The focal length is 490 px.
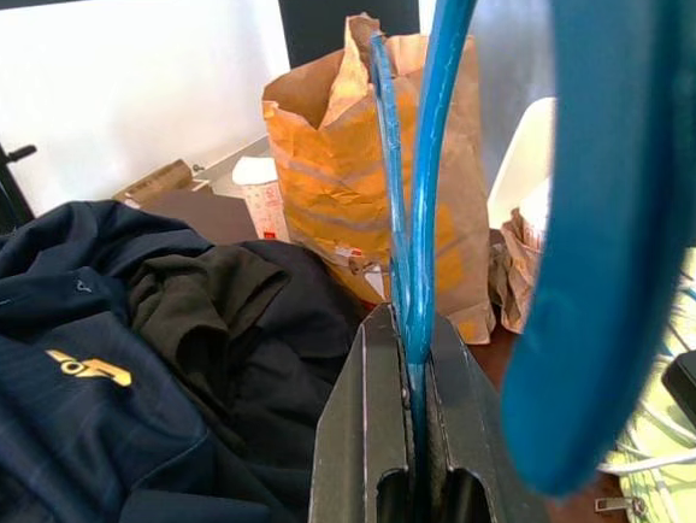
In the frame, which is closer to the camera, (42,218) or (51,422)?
(51,422)

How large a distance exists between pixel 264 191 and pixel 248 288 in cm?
26.1

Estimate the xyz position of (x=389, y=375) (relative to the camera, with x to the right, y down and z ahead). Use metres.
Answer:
(0.007, 0.018, 0.077)

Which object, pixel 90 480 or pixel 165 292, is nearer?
pixel 90 480

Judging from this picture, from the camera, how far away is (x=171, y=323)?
1.005ft

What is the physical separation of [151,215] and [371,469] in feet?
1.51

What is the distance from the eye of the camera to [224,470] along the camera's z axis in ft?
0.82

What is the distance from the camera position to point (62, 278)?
0.34 meters

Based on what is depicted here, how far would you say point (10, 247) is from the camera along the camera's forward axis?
375mm

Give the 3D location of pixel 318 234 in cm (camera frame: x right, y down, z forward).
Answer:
(-2.4, -2.2, 40.2)

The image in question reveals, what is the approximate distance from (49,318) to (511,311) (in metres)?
0.36

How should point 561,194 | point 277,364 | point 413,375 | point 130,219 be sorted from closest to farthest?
point 561,194, point 413,375, point 277,364, point 130,219

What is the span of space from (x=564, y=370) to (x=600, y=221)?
0.066ft

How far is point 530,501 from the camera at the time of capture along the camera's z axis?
0.06 metres

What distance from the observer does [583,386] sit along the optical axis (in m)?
0.06

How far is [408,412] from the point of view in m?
0.07

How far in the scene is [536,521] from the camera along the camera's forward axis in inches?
2.42

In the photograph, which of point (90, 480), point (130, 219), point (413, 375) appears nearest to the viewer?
point (413, 375)

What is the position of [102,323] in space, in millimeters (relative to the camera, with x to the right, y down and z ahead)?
(-151, 38, 304)

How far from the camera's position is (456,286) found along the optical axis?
0.40m

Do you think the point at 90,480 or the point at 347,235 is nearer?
the point at 90,480

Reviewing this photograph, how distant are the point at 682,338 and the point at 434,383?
0.41 metres

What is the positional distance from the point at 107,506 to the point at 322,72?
1.189 ft
